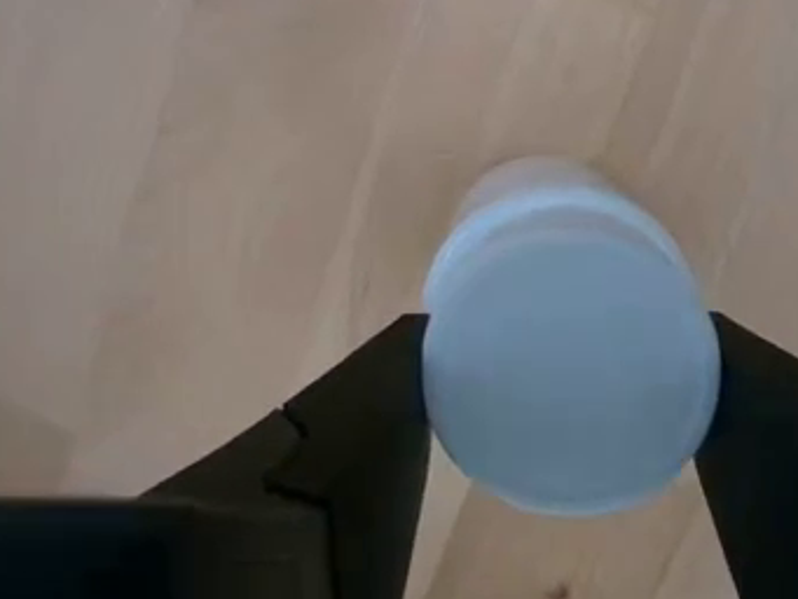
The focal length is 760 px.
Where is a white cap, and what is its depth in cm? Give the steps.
Position in the image: (574, 359)
Edges: (427, 336), (714, 336)
Apparent span = 714 - 427 = 287 px
True span ~ 3.4 cm
Distance from the camera = focal length * true span / apparent span = 760 * 3.4 / 287 = 9.0 cm
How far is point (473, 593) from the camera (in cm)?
17.7
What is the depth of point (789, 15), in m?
0.148
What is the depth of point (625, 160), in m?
0.156
